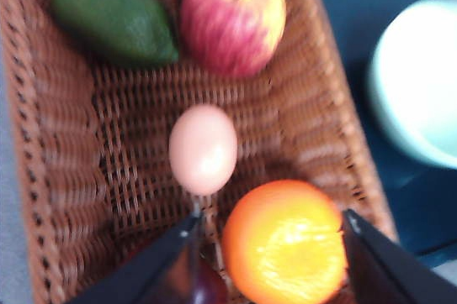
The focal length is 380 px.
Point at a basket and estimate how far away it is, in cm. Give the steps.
Location: (63, 139)
Endpoints: (12, 126), (337, 55)
Apparent span = √((337 − 12)² + (126 − 55)²) = 333 px
Real span ≈ 20.1 cm
Depth = focal length × real span ÷ apparent span = 380 × 20.1 ÷ 333 = 22.9 cm
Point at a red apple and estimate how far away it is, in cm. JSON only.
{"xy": [232, 18], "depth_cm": 23.3}
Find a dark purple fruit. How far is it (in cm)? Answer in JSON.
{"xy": [207, 299], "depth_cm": 20.4}
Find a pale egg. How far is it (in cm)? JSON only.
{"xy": [204, 148], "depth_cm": 23.8}
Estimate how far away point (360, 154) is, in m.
0.254
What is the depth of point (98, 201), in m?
0.240
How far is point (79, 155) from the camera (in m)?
0.234
